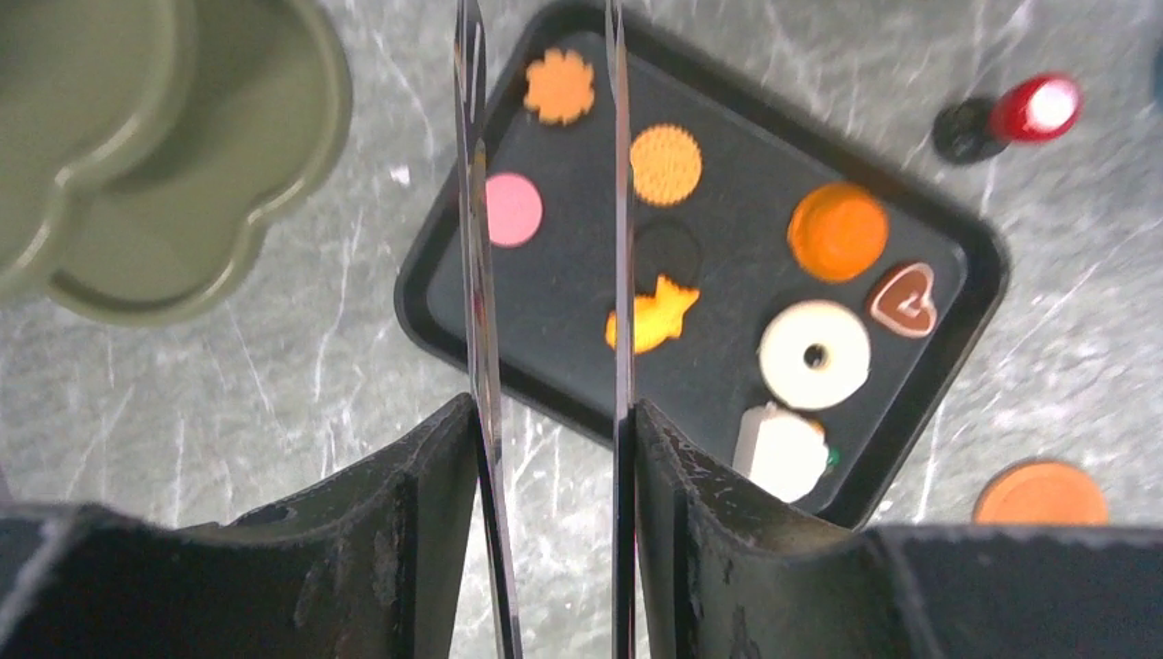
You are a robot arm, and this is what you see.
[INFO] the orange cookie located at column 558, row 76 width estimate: 4.0 centimeters.
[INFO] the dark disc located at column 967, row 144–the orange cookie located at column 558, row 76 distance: 25.6 centimeters.
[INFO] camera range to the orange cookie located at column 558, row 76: 36.2 centimeters.
